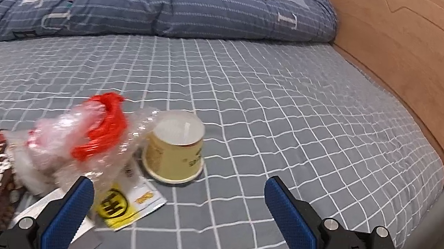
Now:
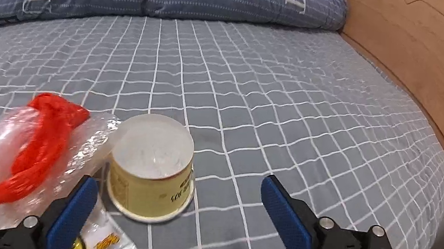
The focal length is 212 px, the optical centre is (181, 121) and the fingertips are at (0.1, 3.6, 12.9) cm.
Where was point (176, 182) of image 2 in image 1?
[193, 150]
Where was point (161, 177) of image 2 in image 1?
[185, 144]
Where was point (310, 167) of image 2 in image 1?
[292, 152]
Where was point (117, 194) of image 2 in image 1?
[152, 163]
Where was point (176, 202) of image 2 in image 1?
[192, 167]
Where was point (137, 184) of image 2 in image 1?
[170, 150]
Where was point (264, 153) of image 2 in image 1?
[254, 142]
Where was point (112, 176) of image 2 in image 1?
[149, 150]
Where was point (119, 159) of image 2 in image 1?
[158, 134]
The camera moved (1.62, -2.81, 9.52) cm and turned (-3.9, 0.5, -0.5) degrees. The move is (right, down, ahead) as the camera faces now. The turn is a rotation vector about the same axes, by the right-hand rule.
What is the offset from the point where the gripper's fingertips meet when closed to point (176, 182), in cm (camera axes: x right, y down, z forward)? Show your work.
Same point in image 1: (193, 150)
Lens distortion: small
Without the rotation = (193, 150) rotated by (3.9, -0.5, 0.5) degrees = (191, 135)
Parallax in y = 135 − 182 = -47 px
Pixels from centre = 135 − 121 = 14 px
Depth = (focal length × move down − pixels from centre × move ahead) / parallax = (212 × (-2.81) − 14 × 9.52) / (-47) = (-595.72 − 133.28) / (-47) = -729 / (-47) = 15.5 cm
Right of the camera ≈ -0.3 cm
Down from the camera ≈ 4.6 cm
Offset = (right, down, depth) − fingertips = (-0.3, 4.6, 15.5) − (0.1, 3.6, 12.9) = (-0.4, 1.0, 2.6) cm
Is that point where the fingertips would close? no
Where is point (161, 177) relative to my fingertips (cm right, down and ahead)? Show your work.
Same point in image 1: (185, 144)
Lens distortion: small
Without the rotation = (185, 144) rotated by (3.9, -0.5, 0.5) degrees = (183, 130)
Parallax in y = 130 − 177 = -47 px
Pixels from centre = 130 − 121 = 9 px
Depth = (focal length × move down − pixels from centre × move ahead) / parallax = (212 × (-2.81) − 9 × 9.52) / (-47) = (-595.72 − 85.68) / (-47) = -681.4 / (-47) = 14.5 cm
Right of the camera ≈ -1.4 cm
Down from the camera ≈ 4.0 cm
Offset = (right, down, depth) − fingertips = (-1.4, 4.0, 14.5) − (0.1, 3.6, 12.9) = (-1.5, 0.4, 1.6) cm
Is that point where the fingertips would close? maybe
